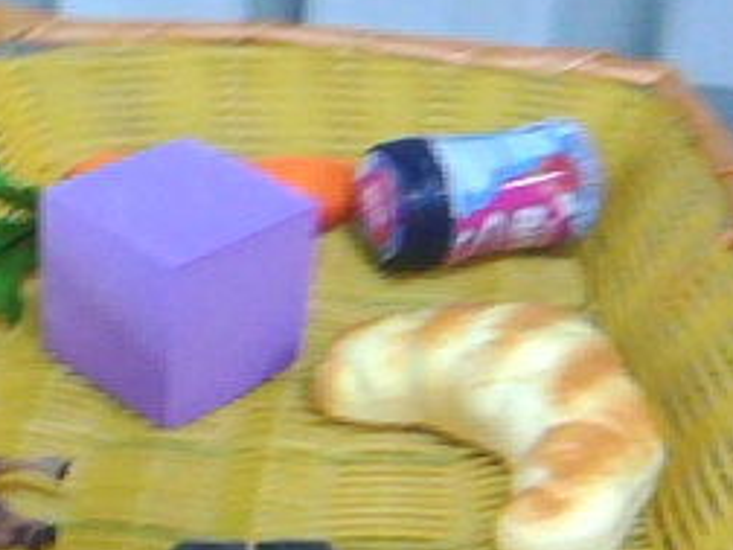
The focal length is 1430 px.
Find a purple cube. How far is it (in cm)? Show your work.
Pixel: (175, 245)
Endpoints: (42, 283), (309, 283)
Span in the image = 309 − 42 = 267 px
Real span ≈ 8.2 cm
Depth = focal length × real span / span in the image = 1430 × 8.2 / 267 = 43.9 cm
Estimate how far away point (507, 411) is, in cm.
39.5
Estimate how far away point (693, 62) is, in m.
0.713
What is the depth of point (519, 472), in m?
0.378
